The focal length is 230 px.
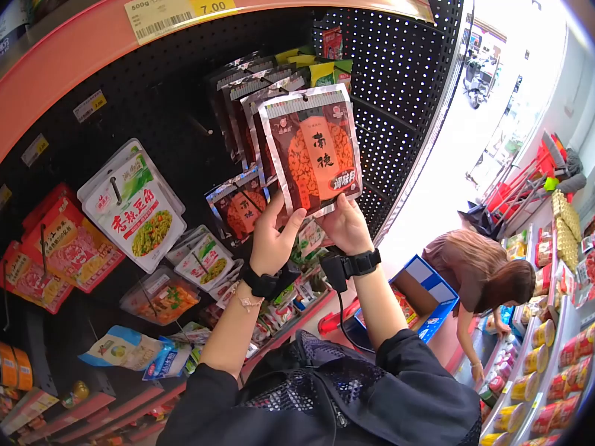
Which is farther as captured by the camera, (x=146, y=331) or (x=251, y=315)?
(x=146, y=331)

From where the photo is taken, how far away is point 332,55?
398 millimetres

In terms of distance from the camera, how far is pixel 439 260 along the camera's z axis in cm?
107.9

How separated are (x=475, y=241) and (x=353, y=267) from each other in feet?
3.110

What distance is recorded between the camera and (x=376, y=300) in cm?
34.2

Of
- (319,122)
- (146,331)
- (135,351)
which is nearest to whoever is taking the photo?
(319,122)

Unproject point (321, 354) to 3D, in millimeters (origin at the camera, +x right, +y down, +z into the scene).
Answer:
(53, 270, 414)

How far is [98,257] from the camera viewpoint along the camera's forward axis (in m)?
0.248

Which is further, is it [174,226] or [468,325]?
[468,325]

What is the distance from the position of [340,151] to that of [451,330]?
1.420 meters

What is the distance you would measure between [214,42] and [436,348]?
6.189ft

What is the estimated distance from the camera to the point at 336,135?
0.959 ft

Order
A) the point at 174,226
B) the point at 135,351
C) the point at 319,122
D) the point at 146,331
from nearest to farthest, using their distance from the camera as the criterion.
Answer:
the point at 319,122 < the point at 174,226 < the point at 135,351 < the point at 146,331

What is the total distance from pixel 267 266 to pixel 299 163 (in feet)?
0.454

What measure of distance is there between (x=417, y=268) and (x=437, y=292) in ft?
1.576

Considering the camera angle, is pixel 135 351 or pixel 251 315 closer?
pixel 251 315

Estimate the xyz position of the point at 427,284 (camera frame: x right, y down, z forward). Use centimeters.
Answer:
(47.0, 21.7, 70.5)

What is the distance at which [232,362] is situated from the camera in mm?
296

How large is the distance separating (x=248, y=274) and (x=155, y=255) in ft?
0.468

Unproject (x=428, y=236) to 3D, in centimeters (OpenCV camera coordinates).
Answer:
(109.6, 11.0, 168.1)

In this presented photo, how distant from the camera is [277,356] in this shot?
41.1 cm

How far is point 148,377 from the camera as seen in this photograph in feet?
1.454

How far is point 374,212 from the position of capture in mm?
927
